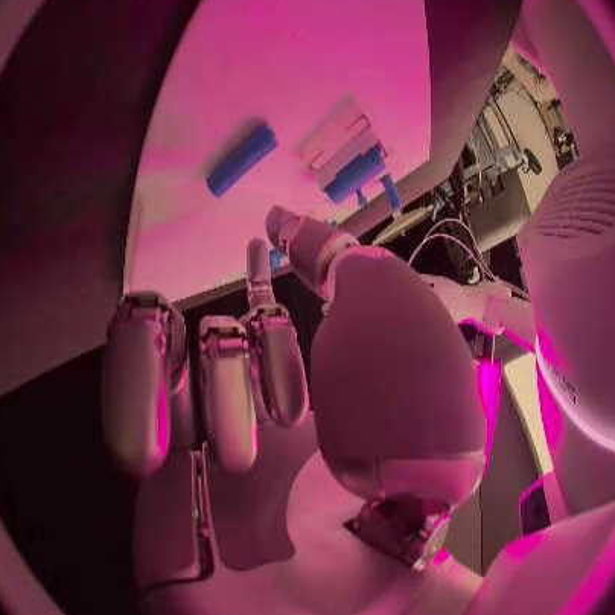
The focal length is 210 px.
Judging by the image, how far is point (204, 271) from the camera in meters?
0.256

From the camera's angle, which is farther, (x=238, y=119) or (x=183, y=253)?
(x=183, y=253)

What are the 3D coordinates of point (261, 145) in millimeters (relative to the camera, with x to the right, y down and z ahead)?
(-28, -78, 106)

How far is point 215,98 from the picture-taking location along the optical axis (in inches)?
2.87

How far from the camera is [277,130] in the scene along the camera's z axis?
0.114m

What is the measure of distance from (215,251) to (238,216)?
0.059 meters

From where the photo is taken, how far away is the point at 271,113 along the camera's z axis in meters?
0.100

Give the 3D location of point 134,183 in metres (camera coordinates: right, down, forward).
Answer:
(-0.099, -0.056, 0.083)

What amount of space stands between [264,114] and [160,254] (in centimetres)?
13.6

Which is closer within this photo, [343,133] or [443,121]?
[343,133]

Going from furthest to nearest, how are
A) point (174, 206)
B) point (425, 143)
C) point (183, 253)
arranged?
point (425, 143)
point (183, 253)
point (174, 206)

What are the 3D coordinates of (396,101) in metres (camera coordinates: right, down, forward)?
(0.076, -0.139, 0.129)

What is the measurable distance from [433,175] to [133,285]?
0.628m

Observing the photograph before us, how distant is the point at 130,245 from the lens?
0.121 meters

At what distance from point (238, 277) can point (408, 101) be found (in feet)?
1.133

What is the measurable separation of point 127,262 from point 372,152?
0.737 feet

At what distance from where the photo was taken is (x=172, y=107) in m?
0.064

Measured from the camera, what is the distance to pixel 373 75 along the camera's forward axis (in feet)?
0.320

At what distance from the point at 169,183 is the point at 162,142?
29 millimetres

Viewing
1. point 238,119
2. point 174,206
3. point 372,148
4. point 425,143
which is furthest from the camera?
point 425,143

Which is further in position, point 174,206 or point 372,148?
point 372,148

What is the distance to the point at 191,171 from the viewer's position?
10.5 centimetres

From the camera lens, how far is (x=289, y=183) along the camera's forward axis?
0.181 m
